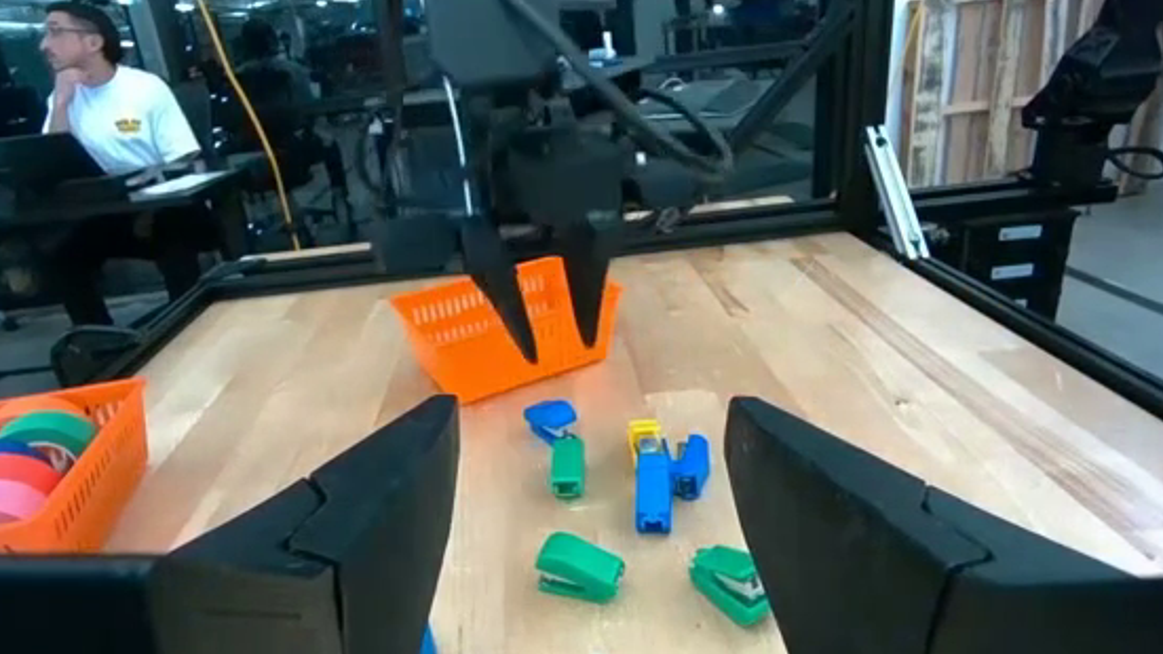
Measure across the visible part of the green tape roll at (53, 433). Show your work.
Physical span ~ 4.2 cm
Edge pixels: (21, 417), (83, 450)
Apparent span = sqrt((83 - 21)**2 + (450 - 417)**2) = 70 px
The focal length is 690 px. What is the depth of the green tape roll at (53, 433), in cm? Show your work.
Distance from the camera = focal length * physical span / apparent span = 690 * 4.2 / 70 = 41.4 cm
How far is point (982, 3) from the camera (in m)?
2.903
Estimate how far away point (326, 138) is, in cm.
287.2
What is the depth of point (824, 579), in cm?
7.7
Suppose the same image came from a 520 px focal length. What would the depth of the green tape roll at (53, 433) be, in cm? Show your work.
Distance from the camera = focal length * physical span / apparent span = 520 * 4.2 / 70 = 31.2 cm
